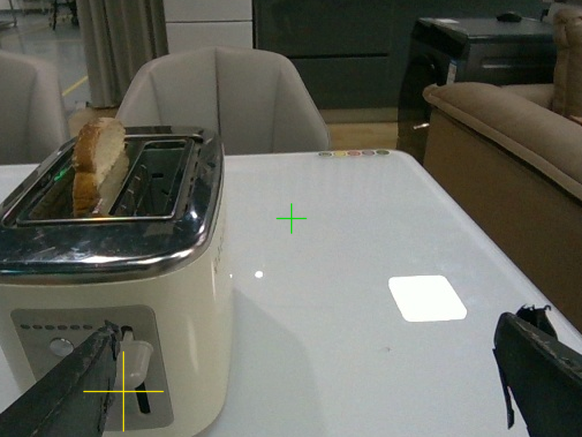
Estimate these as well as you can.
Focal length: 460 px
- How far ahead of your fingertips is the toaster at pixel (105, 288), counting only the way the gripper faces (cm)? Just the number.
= 12.5
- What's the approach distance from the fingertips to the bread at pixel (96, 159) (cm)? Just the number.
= 23.2
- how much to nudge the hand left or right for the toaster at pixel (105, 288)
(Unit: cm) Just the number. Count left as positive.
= 8.8
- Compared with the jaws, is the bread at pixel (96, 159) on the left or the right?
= left
